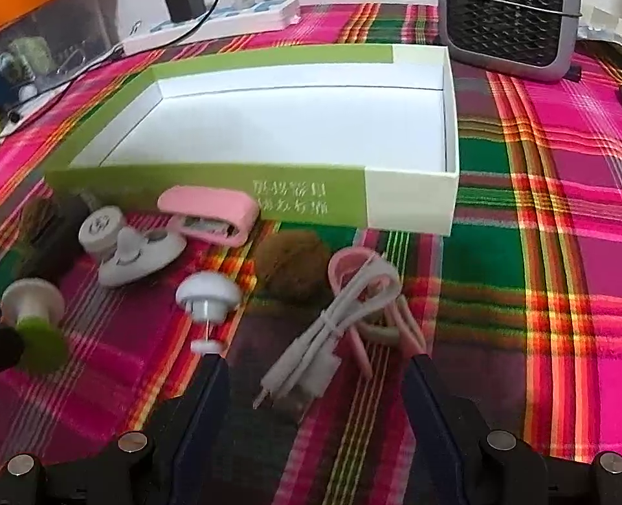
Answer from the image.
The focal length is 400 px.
- the table at 606,282 distance from viewpoint: 139 mm
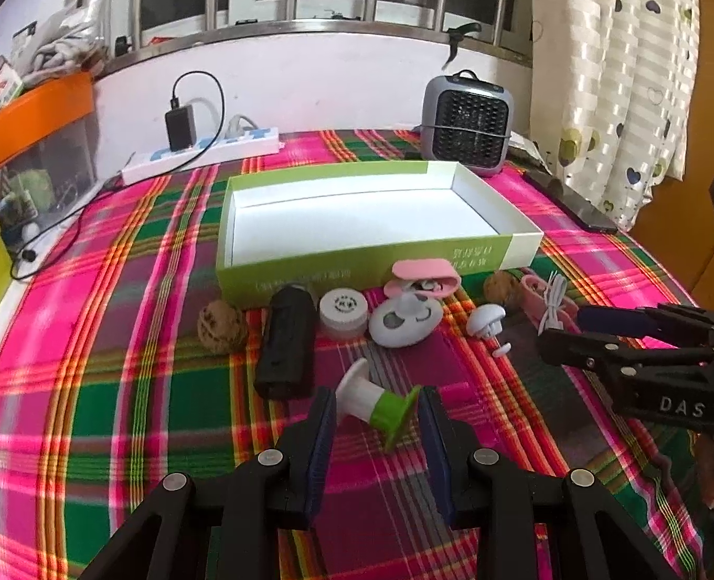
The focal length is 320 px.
- pixel 192,428 distance from viewpoint: 137 mm
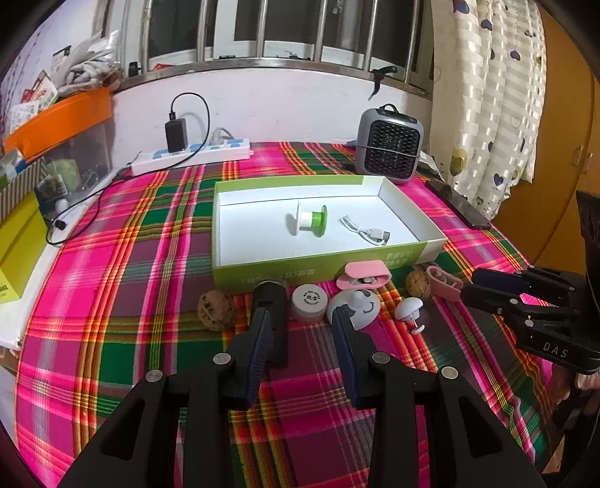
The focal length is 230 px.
- pixel 443,186 distance from viewpoint: 416 mm
